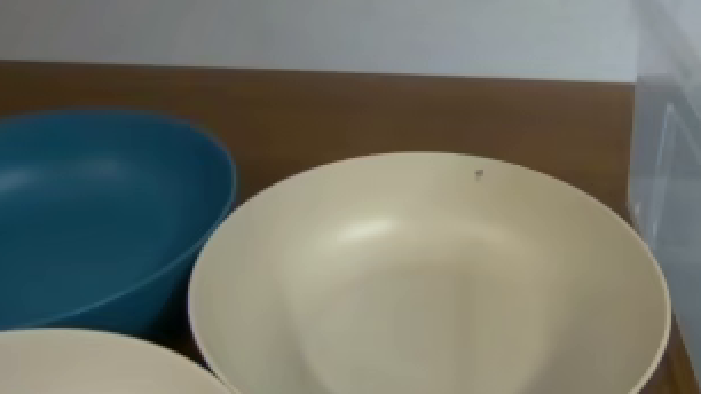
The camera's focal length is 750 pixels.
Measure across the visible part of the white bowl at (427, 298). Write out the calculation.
True size ≈ 18.4 cm
Opposite edges: (193, 325), (670, 325)
Size in the image = 670 − 193 = 477 px
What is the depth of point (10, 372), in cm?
27.2
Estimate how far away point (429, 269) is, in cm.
39.3
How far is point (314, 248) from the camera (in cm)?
38.1
